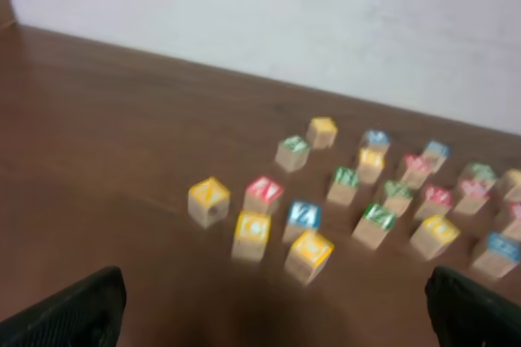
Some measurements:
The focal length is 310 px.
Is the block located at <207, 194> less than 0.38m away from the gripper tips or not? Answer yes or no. yes
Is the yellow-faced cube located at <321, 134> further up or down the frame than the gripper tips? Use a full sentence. The yellow-faced cube located at <321, 134> is further up in the frame.
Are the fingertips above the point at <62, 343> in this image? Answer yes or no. Yes.
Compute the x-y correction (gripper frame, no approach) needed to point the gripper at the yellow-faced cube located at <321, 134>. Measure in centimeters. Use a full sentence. The alignment correction needed for the yellow-faced cube located at <321, 134> in the gripper frame is 6.6cm to the right and 7.0cm down.
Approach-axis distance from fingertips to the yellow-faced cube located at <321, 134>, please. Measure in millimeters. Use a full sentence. Ignoring sideways offset, the yellow-faced cube located at <321, 134> is ahead of the fingertips along the gripper's axis by 342mm.
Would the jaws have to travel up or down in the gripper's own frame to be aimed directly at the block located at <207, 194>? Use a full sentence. For pointing at the block located at <207, 194>, the required vertical shift in gripper coordinates is down.
